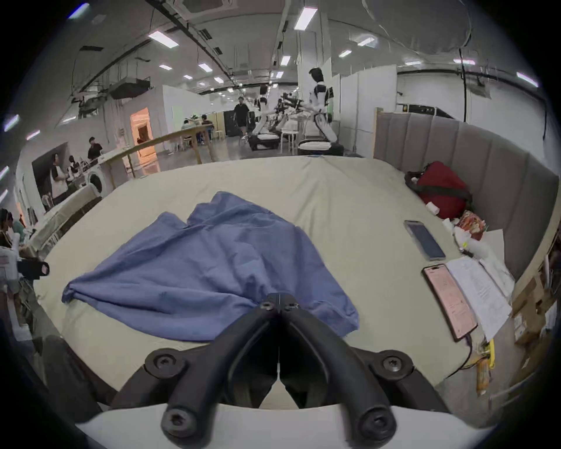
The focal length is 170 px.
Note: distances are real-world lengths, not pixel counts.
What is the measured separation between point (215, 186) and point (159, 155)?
724.3 centimetres

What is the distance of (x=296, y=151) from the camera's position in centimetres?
313.7

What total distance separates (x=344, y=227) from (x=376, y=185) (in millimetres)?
348

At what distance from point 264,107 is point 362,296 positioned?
3.80m

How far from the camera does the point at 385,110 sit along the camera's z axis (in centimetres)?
180.2

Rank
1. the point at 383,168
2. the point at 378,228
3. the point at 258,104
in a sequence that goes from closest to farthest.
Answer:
the point at 378,228 < the point at 383,168 < the point at 258,104

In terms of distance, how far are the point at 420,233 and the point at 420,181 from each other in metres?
0.31

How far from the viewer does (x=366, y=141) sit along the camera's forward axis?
251.1 centimetres

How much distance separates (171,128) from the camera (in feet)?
16.34

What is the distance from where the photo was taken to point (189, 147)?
5.60 m

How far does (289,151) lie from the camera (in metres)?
3.21

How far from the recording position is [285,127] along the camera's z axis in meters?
4.31

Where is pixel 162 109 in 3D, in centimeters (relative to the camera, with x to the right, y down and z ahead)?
(-455.1, -445.7, 430.1)

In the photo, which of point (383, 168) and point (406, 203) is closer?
point (406, 203)

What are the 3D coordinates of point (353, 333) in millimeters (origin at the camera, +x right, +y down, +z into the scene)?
(97, 145, 178)

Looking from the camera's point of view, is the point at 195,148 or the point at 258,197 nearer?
the point at 258,197

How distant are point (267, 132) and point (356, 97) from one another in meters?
2.13

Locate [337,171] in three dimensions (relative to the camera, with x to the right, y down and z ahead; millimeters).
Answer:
(263, -245, 709)

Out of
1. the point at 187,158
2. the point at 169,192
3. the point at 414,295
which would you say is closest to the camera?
the point at 414,295

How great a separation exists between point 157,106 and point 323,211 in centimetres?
769.6

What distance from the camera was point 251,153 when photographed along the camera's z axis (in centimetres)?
354.1

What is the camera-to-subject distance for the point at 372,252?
0.29 meters

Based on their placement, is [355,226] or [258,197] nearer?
[355,226]
